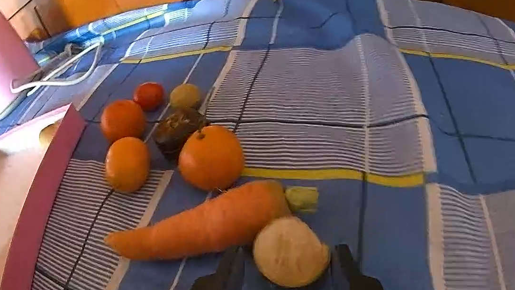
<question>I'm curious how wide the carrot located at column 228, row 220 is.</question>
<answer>~2.3 centimetres</answer>
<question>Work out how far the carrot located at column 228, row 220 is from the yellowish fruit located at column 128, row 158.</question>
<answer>~9.1 centimetres</answer>
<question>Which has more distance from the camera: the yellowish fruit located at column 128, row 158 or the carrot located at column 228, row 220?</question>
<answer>The yellowish fruit</answer>
